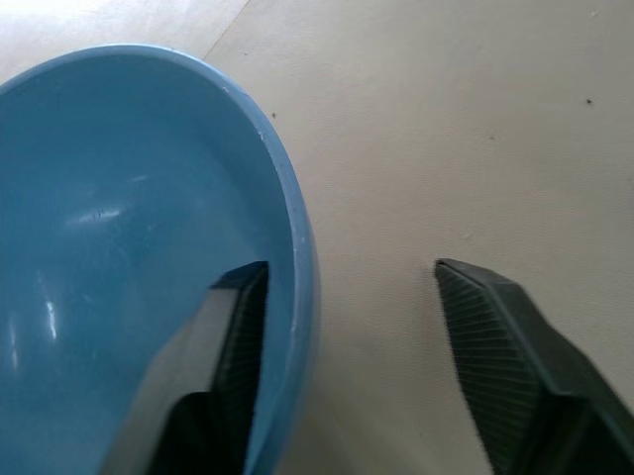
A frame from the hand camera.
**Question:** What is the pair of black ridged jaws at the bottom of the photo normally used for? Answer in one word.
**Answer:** Gripping

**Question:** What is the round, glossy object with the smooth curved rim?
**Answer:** It is a blue bowl.

**Question:** Depth reading at the blue bowl at (118, 256), in cm?
**Answer:** 14.1

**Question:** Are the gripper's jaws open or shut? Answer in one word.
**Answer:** Open

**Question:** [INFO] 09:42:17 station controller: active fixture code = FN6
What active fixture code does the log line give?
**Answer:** The active fixture code is FN6.

